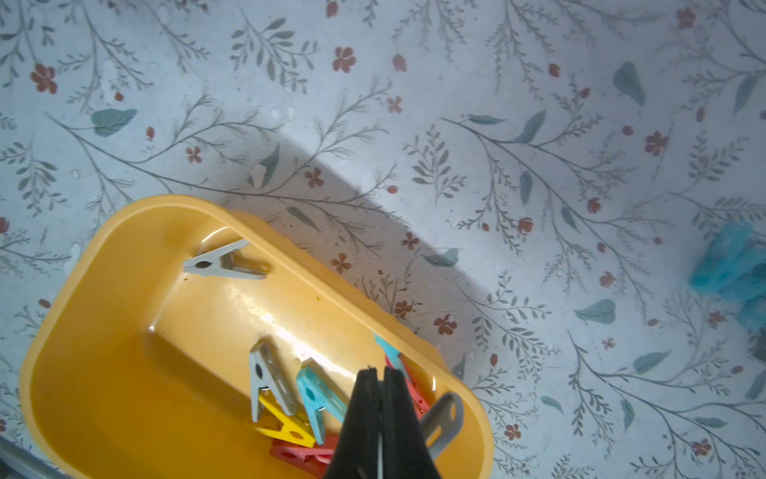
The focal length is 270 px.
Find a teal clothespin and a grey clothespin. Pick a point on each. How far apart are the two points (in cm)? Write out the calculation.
Teal clothespin: at (317, 394), depth ≈ 20.1 cm
Grey clothespin: at (214, 263), depth ≈ 19.1 cm
Difference in the image plane ≈ 11.7 cm
Depth difference = 20.1 - 19.1 = 1.0 cm
Total distance = sqrt(difference in the image plane^2 + depth difference^2) = sqrt(11.7^2 + 1.0^2) = 11.7 cm
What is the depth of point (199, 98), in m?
0.19
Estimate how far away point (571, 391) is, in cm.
22.6
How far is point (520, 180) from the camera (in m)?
0.21
